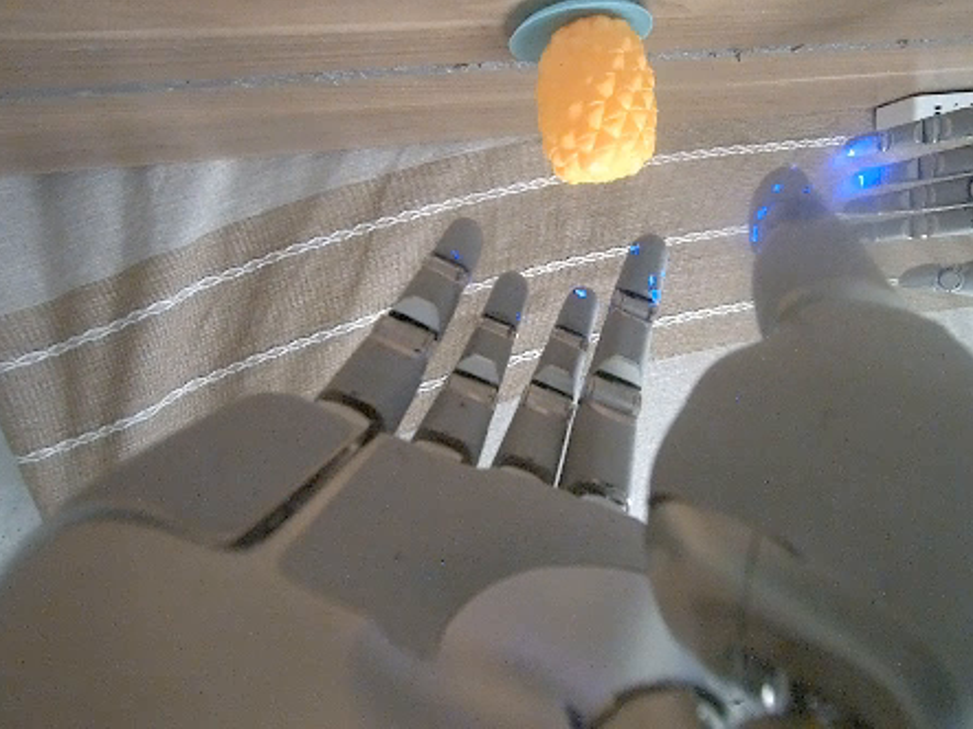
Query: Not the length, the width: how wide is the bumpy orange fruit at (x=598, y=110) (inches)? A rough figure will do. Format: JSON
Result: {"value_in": 3}
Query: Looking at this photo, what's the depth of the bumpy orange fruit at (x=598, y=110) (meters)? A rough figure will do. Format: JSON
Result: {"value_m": 0.31}
